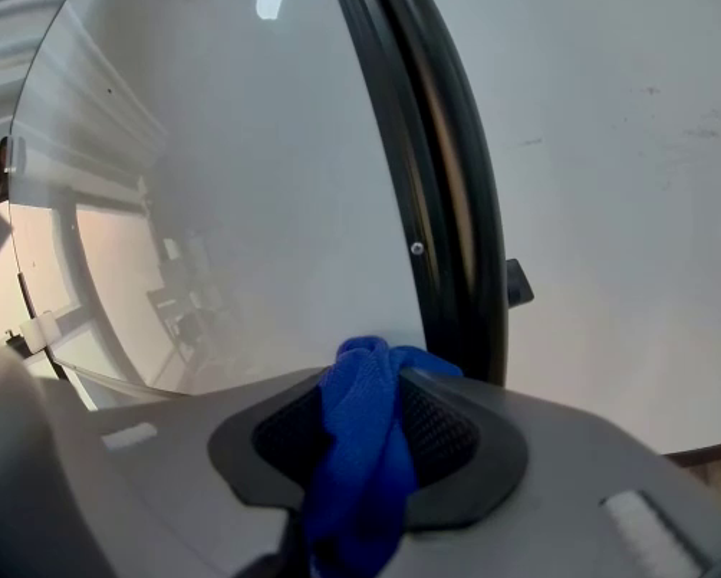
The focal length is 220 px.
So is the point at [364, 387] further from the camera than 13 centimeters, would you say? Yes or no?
no

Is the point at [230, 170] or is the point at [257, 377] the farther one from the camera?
the point at [257, 377]

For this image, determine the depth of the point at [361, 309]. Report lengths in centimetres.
around 10.9 centimeters

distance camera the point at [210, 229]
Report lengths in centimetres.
around 10.2 centimeters

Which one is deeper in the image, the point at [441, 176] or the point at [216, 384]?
the point at [216, 384]

